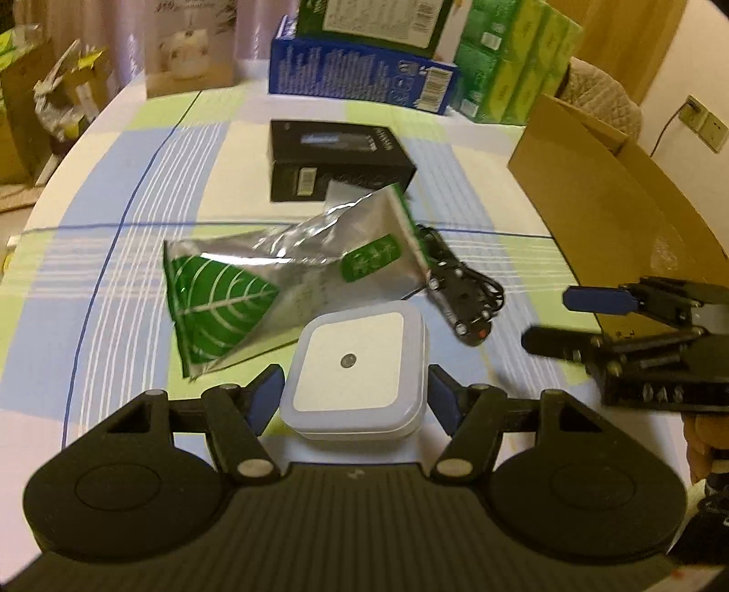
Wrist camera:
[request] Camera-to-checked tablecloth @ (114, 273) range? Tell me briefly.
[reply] Close to 21.4 cm.
